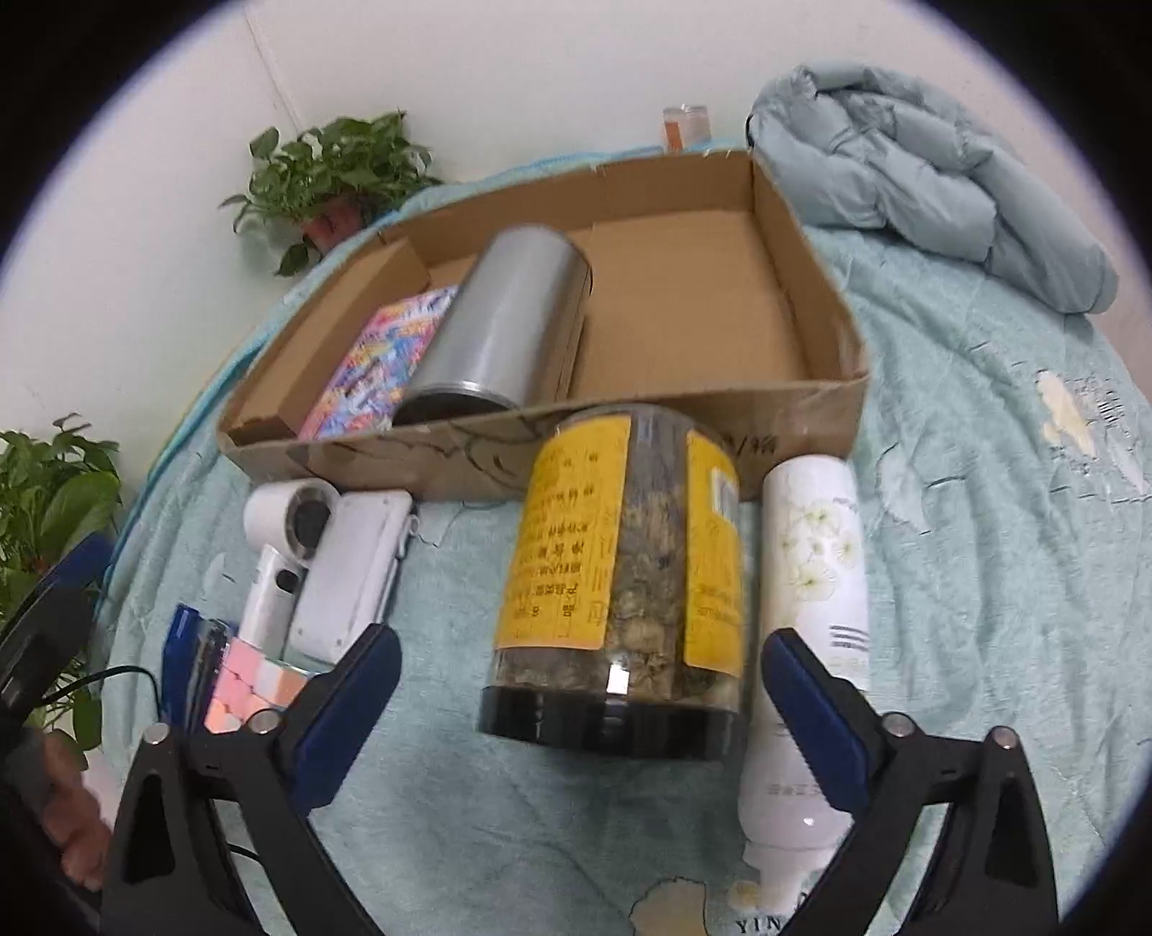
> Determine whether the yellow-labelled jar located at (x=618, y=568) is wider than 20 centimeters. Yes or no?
No
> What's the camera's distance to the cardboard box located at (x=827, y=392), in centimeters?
About 13 centimeters from the camera.
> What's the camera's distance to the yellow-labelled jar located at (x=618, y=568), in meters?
About 0.11 meters.
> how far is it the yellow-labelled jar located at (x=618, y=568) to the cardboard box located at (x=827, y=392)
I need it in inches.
Roughly 4 inches in a straight line.
